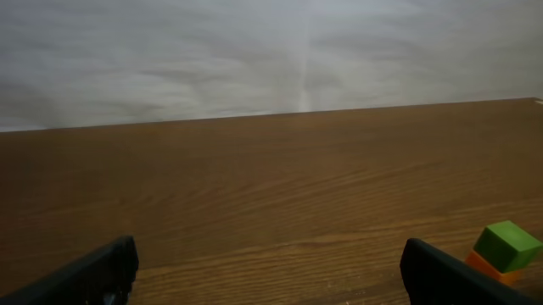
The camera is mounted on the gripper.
Question: How far across, left or right, is the green cube from the jaws (mm)? Roughly is fine.
Answer: right: 180 mm

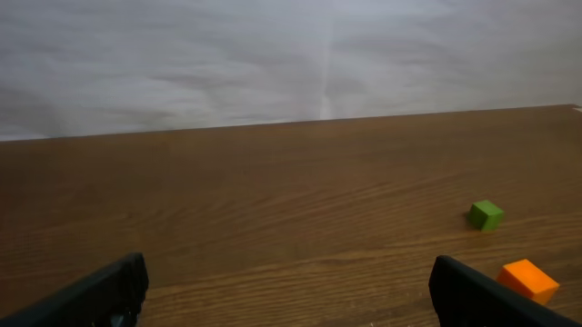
Question: How far across, left or right, is the orange cube near 522,277 from the jaws (mm)? Roughly is fine.
Answer: right: 177 mm

